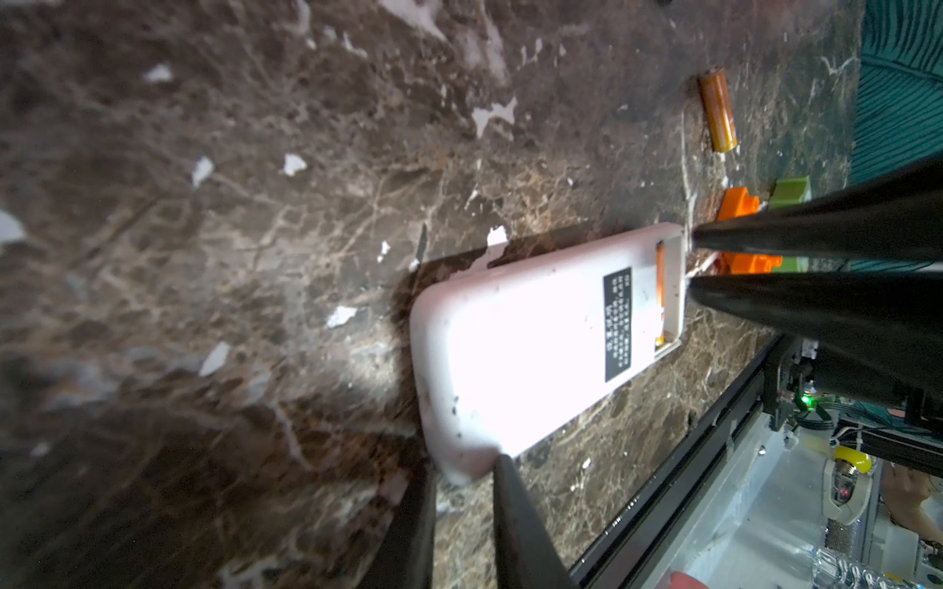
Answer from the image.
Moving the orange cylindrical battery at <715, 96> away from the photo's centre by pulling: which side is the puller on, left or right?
right

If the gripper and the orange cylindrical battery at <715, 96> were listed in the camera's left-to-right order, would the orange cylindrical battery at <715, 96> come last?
yes

